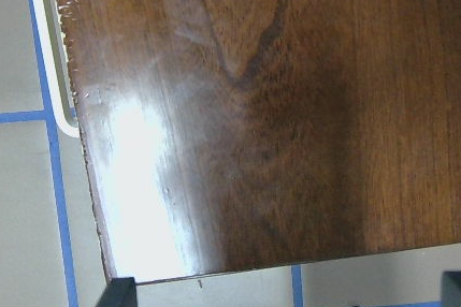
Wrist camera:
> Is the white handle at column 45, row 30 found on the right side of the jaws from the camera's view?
No.
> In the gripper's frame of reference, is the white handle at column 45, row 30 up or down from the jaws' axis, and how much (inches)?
It's 3.5 in up in the gripper's frame.
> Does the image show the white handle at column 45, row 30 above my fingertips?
Yes.
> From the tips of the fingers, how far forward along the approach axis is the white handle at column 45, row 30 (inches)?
8.1 in more.
